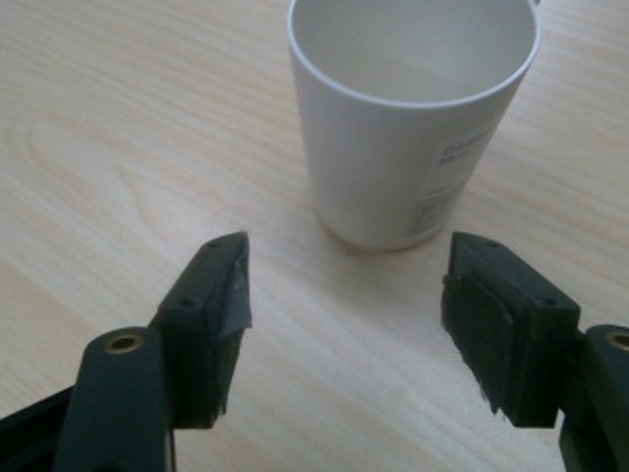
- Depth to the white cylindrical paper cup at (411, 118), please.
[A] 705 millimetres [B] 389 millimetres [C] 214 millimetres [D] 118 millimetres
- D
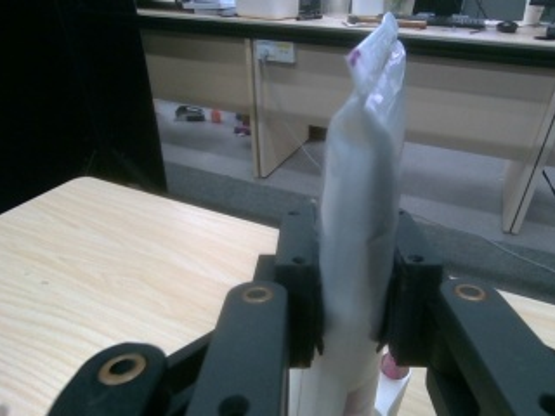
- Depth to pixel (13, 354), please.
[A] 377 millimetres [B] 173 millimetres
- A
